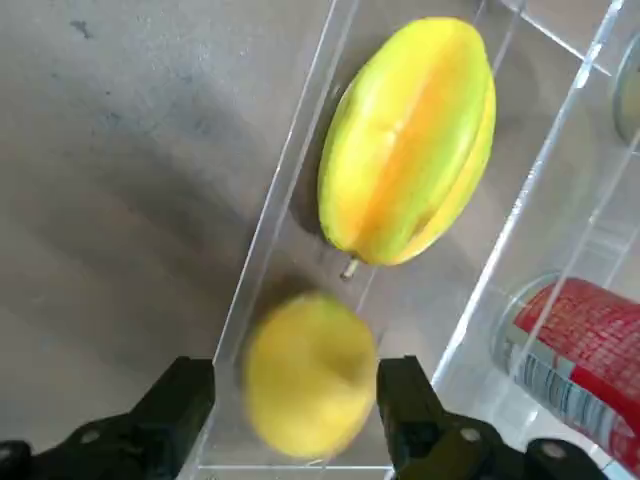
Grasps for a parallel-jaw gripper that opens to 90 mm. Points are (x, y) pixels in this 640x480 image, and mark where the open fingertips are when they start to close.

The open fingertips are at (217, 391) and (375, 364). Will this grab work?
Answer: Yes

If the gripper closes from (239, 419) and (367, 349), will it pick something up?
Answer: Yes

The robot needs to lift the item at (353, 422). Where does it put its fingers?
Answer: [[218, 405], [384, 319]]

